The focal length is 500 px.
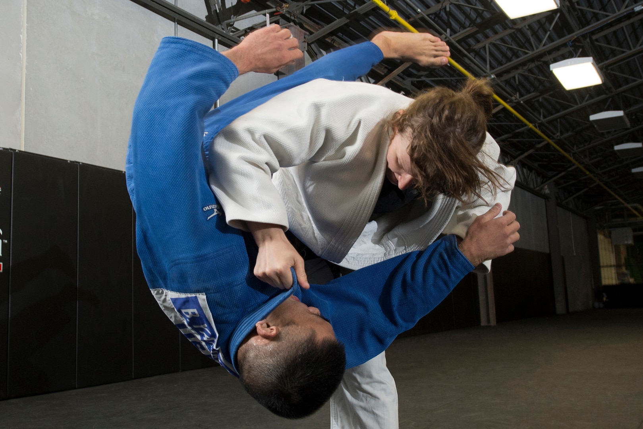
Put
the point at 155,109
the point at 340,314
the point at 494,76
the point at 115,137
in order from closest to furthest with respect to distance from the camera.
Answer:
1. the point at 155,109
2. the point at 340,314
3. the point at 115,137
4. the point at 494,76

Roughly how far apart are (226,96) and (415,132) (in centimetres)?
455

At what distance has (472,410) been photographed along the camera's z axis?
2.68 metres

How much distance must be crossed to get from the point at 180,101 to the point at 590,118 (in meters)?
8.89

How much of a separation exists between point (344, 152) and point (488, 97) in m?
0.42

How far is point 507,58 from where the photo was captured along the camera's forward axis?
817cm

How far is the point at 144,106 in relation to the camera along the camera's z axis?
109 cm

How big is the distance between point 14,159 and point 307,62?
3763mm

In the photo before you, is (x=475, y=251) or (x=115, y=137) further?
(x=115, y=137)

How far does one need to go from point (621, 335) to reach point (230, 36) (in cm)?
637

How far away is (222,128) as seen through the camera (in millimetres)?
1154

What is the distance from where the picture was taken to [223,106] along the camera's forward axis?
56.1 inches

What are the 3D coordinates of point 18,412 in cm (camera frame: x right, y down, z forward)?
(-179, 117, 297)

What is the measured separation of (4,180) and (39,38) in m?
1.19

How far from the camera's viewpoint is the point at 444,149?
113 cm

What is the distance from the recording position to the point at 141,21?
4684 mm

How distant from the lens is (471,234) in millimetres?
1397

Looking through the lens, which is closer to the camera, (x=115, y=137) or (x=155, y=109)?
(x=155, y=109)

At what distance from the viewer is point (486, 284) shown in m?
10.6

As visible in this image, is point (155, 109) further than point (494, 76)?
No

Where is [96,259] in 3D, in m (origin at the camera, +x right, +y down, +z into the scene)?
(-1.80, 0.36, 4.02)

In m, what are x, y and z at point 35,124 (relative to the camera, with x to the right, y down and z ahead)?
(-2.17, -0.68, 3.81)

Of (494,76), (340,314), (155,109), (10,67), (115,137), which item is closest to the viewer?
(155,109)
